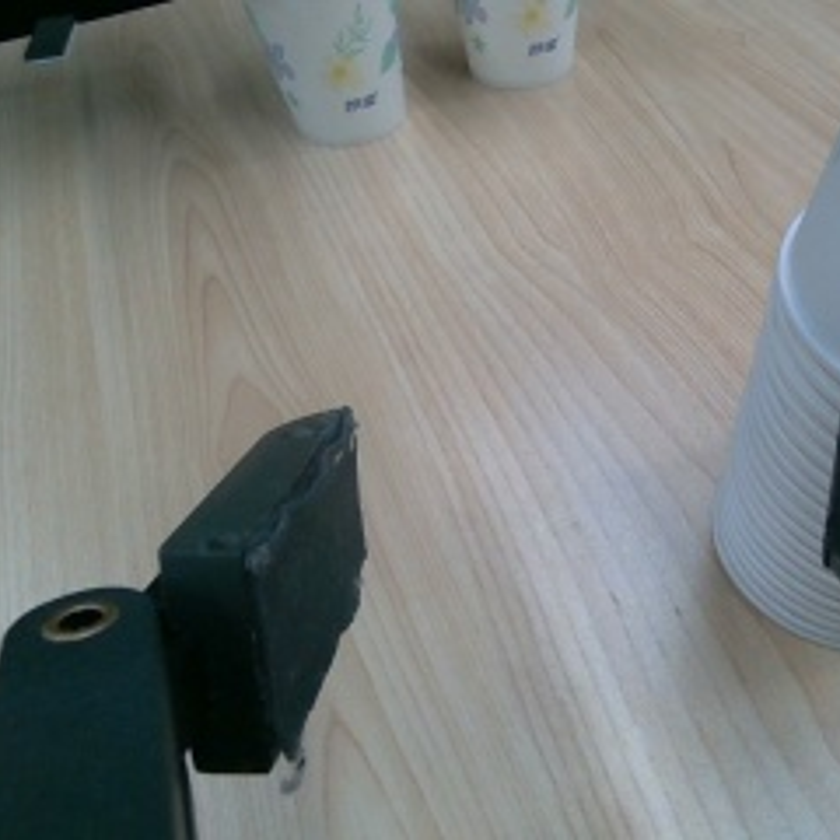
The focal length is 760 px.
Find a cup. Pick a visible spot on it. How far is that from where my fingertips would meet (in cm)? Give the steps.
Where the fingertips would meet: at (593, 463), depth ≈ 11.2 cm
Cup: at (330, 40), depth ≈ 31.0 cm
Forward = object depth - fingertip depth = 31.0 - 11.2 = 19.8 cm
Right of the fingertips ≈ -9.2 cm
Down from the fingertips ≈ -16.2 cm
Straight-line distance = sqrt(forward^2 + right^2 + down^2) = sqrt(19.8^2 + (-9.2)^2 + (-16.2)^2) = 27.2 cm
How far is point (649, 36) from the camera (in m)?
0.396
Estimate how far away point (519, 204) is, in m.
0.317
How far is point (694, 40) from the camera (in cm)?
39.1
